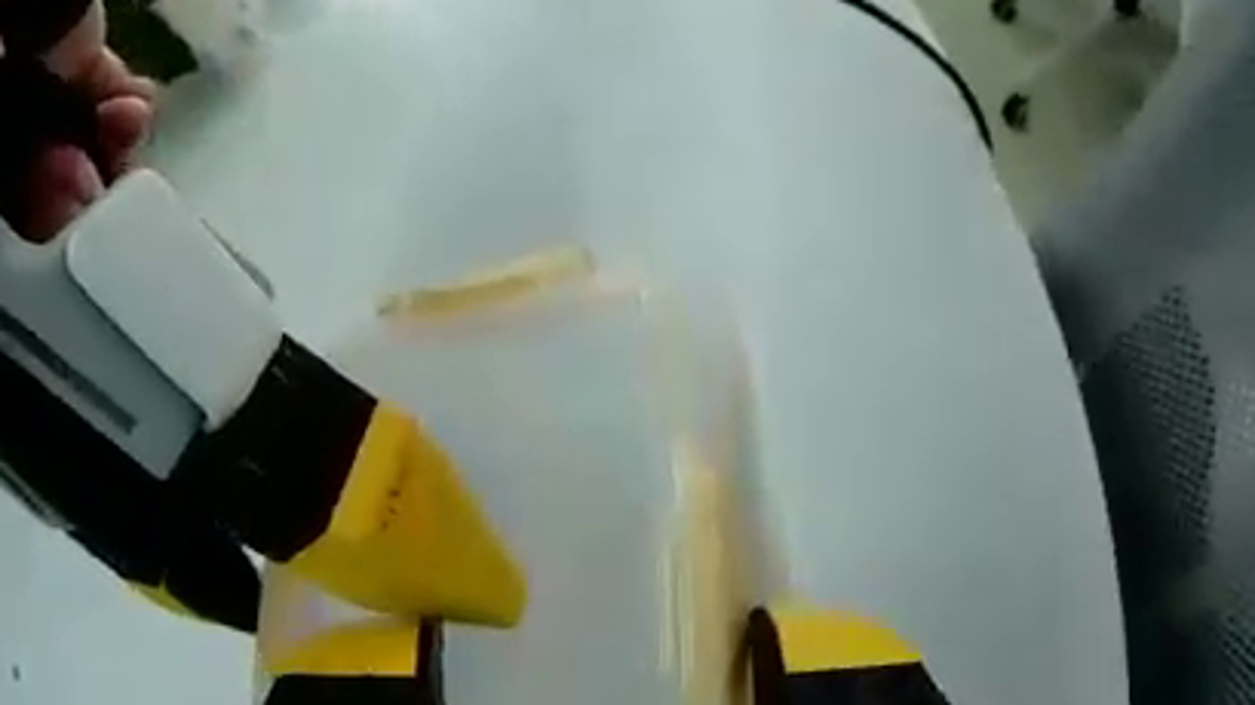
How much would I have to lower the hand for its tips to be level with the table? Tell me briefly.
I'd estimate 7.2 cm.
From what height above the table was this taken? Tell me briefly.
The camera is at 19.6 cm.
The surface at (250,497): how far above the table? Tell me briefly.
Its height is 13.6 cm.
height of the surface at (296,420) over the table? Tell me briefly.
Its height is 13.7 cm.
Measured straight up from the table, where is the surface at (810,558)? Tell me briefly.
Its height is 0.0 cm.
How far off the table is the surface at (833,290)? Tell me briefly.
It's 0.0 cm up.
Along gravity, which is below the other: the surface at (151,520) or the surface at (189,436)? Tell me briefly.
The surface at (151,520) is lower.
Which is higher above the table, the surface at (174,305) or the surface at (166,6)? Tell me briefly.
The surface at (174,305) is higher.
